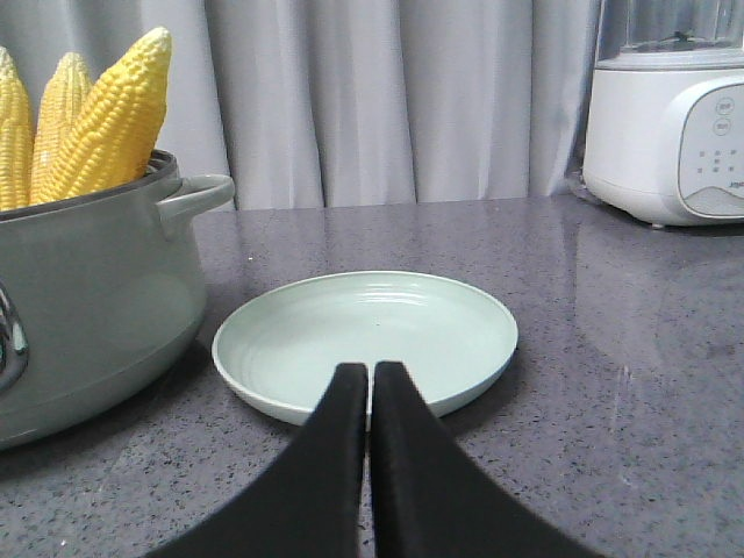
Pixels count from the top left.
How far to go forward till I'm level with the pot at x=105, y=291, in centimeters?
I'd say 18.5 cm.

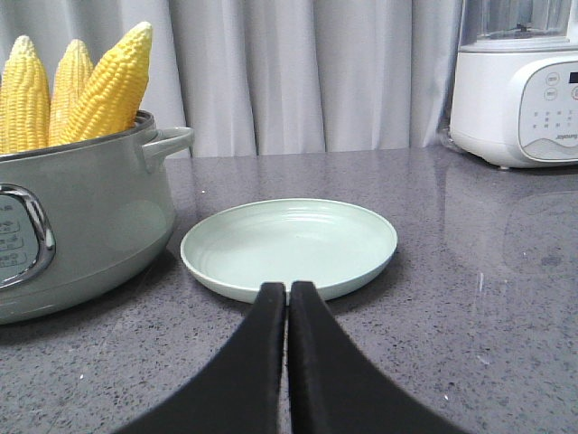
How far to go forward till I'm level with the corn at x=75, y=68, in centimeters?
I'd say 38.1 cm.

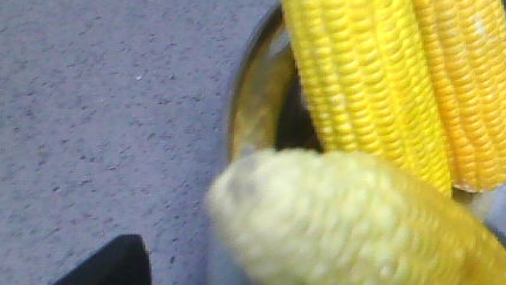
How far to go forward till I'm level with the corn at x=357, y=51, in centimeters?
I'd say 9.8 cm.

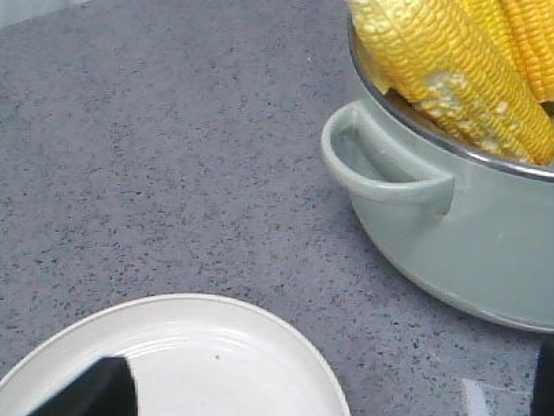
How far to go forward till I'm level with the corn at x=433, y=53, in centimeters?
I'd say 20.8 cm.

